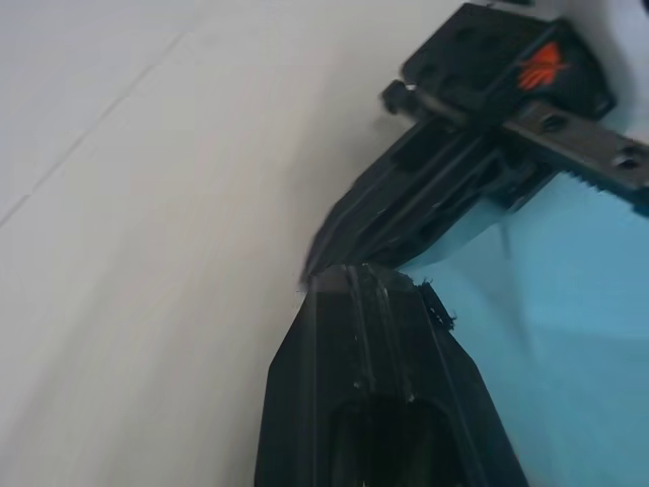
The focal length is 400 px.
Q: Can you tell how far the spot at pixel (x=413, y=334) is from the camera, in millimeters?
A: 64 mm
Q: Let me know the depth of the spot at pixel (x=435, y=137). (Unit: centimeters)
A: 11.9 cm
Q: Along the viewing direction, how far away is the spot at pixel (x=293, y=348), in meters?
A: 0.066 m
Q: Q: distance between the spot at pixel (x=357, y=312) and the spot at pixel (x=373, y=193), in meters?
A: 0.059 m
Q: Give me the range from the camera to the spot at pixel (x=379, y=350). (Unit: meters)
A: 0.061 m
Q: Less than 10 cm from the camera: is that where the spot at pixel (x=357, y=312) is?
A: Yes
